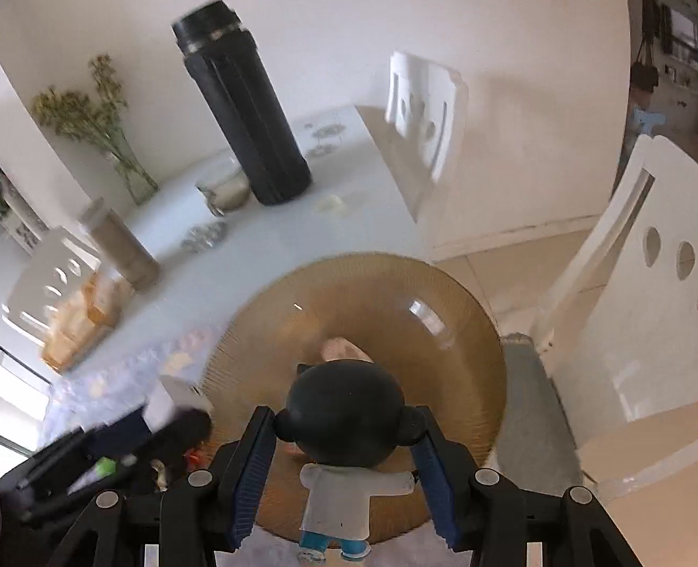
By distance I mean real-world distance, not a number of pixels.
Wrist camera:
Question: Give an estimate of the distance between point (273, 179) and point (83, 327). Round it.
Answer: 44 centimetres

Question: Could you check if point (294, 156) is closer to the camera than 110 centimetres?
Answer: yep

Question: Checking: how far is point (219, 421) from my camera right now? Round it.
Answer: 27 centimetres

Question: Tell me how far into the scene point (83, 327) sits, measured from the camera. Round it.
Answer: 46 centimetres

Question: If I'm looking through this camera, how far away is point (318, 118)? Round it.
Answer: 86 centimetres

Question: Is point (440, 277) or is point (273, 179) the farther one from the camera?
Answer: point (273, 179)

Question: Tell me the distance between the camera and point (226, 293). Round it.
Answer: 46 centimetres

Question: How far would I have to move to get from point (226, 293) to point (219, 421) in a straight line? Round it.
Answer: 23 centimetres

